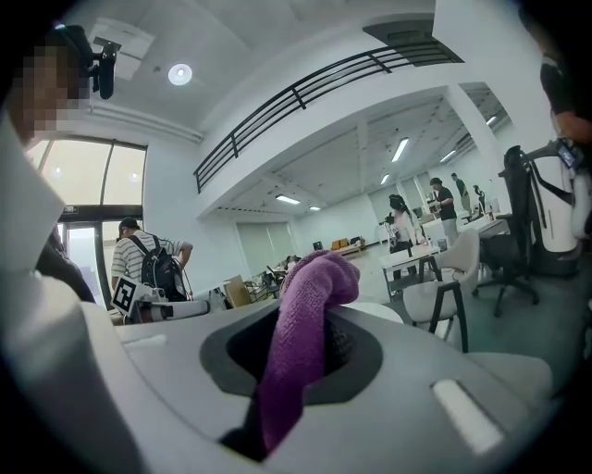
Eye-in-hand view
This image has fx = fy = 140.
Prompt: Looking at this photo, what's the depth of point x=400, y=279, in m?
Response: The depth is 1.55 meters.

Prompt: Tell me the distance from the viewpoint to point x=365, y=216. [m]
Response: About 4.87 meters.

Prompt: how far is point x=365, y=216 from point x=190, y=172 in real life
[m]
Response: About 5.69 meters, straight-line.

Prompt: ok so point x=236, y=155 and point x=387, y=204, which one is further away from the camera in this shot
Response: The more distant is point x=387, y=204.

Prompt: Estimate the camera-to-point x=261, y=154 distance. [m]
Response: That's 2.08 meters.

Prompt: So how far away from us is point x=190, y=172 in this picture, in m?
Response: The camera is 2.87 meters from point x=190, y=172.

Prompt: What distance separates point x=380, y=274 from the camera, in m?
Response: It's roughly 2.74 meters from the lens.

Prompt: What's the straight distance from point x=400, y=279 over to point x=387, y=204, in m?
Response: They're about 3.93 meters apart.

